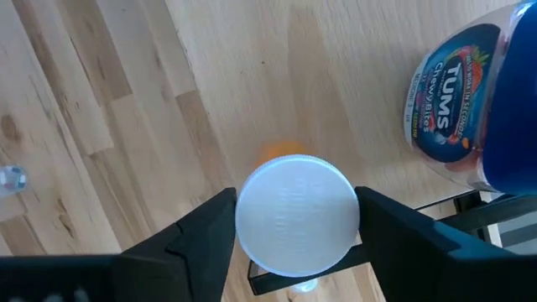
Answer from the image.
Input: Going left to right through the image, is the blue-lidded bottle near x=471, y=109 the first of the white cap near x=297, y=218 and the blue-lidded bottle near x=471, y=109 you would count?
A: no
B: yes
Output: A
Input: If the robot was trying to centre the blue-lidded bottle near x=471, y=109, did its aim overshoot to the right?
A: no
B: yes
Output: A
